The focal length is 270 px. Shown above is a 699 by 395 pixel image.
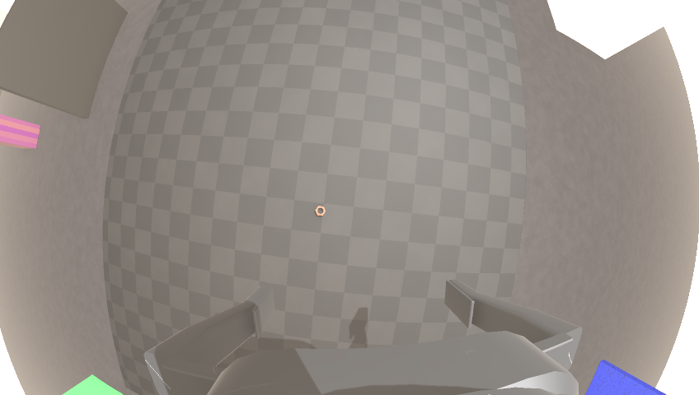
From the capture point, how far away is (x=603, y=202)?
1.051 metres

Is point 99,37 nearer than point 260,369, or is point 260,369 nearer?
point 260,369

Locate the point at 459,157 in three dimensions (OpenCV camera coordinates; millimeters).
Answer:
(131, -48, 295)

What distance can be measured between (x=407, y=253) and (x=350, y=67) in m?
0.231

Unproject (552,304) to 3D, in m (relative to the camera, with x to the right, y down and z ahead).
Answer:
(1.068, 0.565, 1.024)

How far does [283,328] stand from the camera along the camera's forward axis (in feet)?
0.930

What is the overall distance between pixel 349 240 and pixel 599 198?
5.372 feet

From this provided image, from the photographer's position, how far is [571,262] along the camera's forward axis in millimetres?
1033

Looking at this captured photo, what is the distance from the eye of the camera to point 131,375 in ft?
0.890

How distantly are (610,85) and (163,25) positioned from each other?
231.8 centimetres

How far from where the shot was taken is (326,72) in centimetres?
29.3

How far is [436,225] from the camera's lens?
29.2 cm

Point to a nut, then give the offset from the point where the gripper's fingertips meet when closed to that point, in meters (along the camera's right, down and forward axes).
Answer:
[319, 213], offset (-0.039, -0.038, 0.149)

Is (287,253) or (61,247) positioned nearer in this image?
(287,253)

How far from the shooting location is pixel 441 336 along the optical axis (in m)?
0.288

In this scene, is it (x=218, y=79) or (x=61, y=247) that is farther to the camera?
(x=61, y=247)

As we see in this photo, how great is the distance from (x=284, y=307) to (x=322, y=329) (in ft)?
0.170

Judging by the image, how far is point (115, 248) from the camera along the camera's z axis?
279mm
